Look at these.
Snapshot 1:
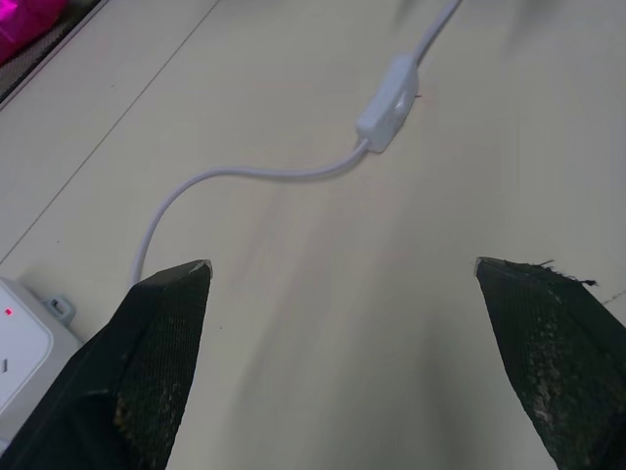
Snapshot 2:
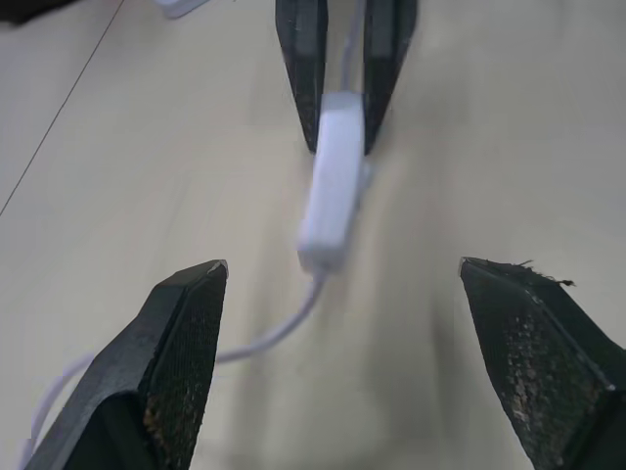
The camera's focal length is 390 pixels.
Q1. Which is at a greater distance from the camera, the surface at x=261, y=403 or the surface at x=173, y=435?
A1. surface at x=261, y=403

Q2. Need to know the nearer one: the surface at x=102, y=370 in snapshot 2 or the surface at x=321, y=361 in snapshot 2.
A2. surface at x=102, y=370 in snapshot 2

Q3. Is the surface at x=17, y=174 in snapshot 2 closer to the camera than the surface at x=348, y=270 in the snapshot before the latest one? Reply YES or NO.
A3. NO

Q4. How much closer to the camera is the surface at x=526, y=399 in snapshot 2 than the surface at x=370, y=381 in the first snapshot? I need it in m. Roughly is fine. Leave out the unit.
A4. 0.10

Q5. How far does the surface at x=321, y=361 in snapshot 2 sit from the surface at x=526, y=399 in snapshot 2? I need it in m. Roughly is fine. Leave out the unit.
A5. 0.09

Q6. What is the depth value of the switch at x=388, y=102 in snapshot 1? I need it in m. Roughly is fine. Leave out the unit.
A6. 0.21

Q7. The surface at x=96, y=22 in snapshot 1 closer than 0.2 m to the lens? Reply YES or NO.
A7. NO

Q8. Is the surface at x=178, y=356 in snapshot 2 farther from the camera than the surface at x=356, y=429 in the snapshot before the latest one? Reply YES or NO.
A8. NO

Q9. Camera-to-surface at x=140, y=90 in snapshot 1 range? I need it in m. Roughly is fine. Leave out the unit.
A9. 0.34

